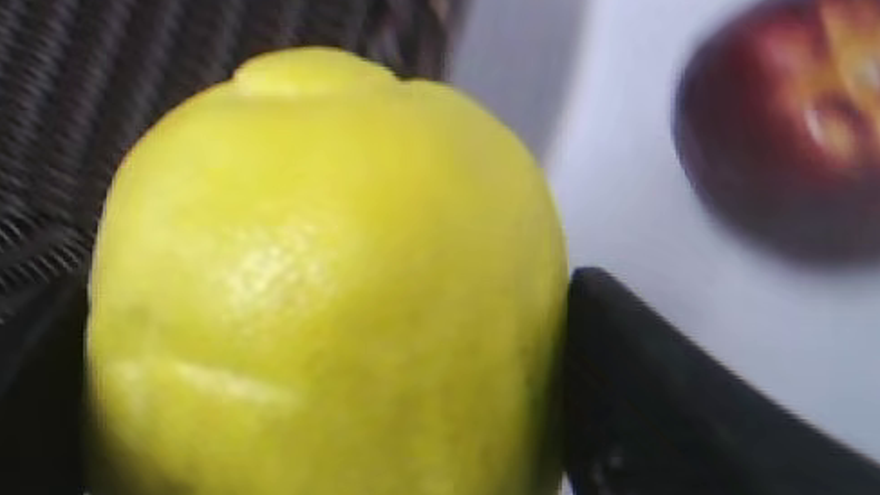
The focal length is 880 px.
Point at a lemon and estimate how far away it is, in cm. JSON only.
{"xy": [329, 351], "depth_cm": 8.6}
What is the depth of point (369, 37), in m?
0.28
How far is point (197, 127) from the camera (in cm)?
9.8
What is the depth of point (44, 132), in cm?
31.2
